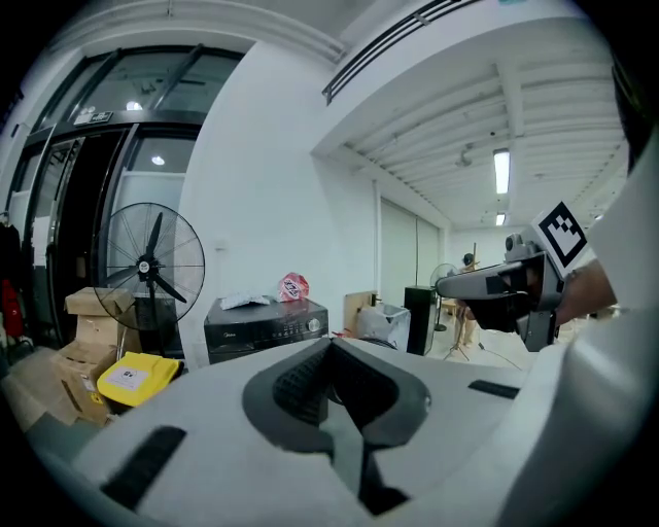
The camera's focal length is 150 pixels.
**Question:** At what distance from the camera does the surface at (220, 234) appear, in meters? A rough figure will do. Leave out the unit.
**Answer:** 1.1

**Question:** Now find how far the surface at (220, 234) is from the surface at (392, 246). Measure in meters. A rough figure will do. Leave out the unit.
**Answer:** 2.6

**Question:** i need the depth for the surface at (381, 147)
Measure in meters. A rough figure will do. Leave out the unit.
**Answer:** 1.8

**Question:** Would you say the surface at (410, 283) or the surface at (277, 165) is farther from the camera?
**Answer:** surface at (410, 283)

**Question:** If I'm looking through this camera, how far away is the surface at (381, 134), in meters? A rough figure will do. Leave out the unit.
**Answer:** 1.5

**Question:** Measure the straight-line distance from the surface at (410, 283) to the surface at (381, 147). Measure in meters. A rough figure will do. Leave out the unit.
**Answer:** 2.7

